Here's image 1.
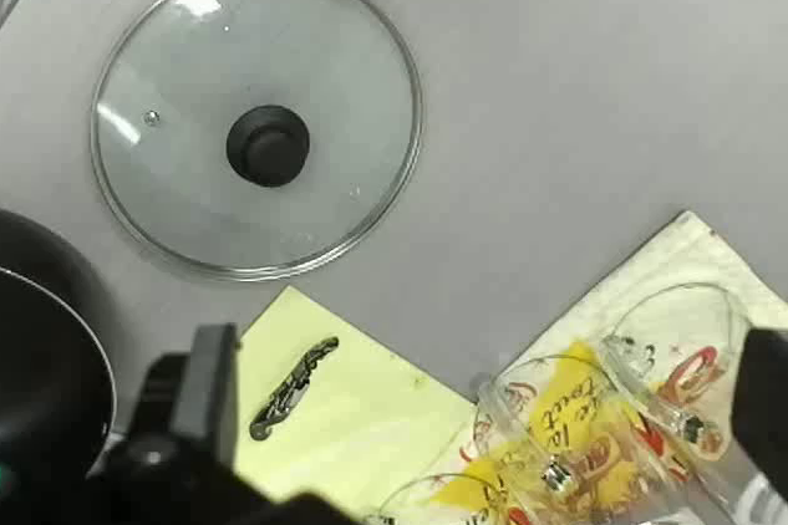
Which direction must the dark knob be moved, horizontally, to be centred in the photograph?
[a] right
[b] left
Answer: a
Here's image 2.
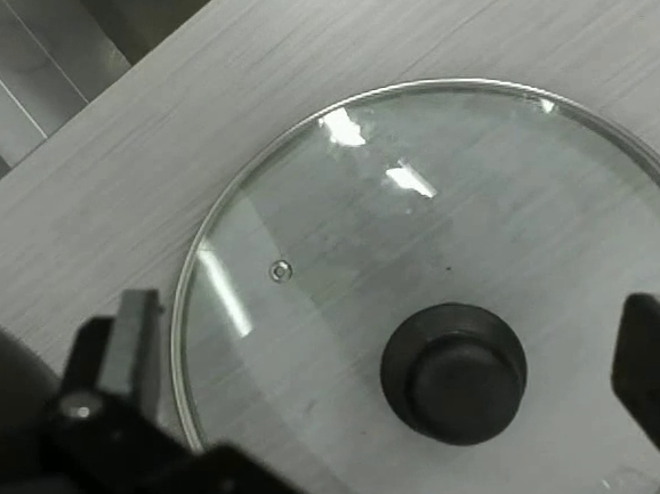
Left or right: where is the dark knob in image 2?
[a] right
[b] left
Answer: a
